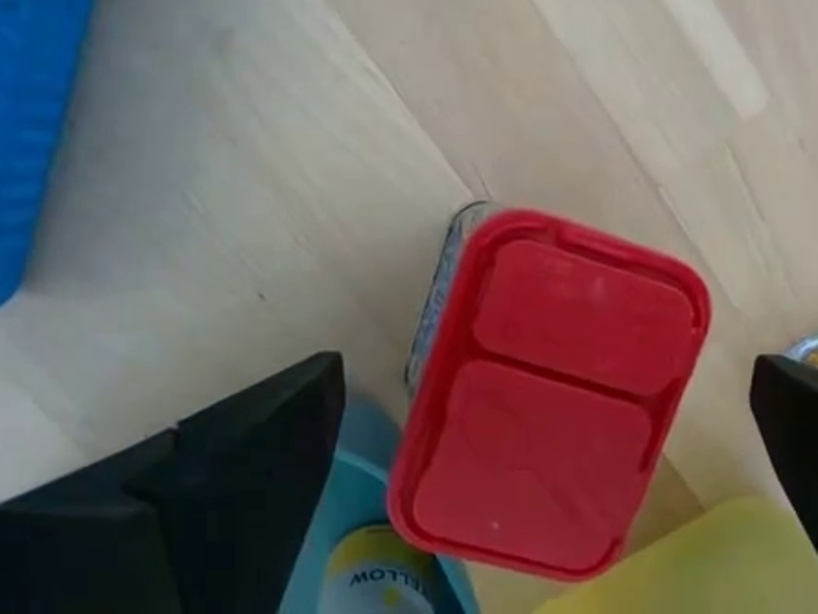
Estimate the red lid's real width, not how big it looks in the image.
around 4.6 centimeters

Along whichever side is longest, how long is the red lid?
around 6.4 centimeters

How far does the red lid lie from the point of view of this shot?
around 10.6 centimeters

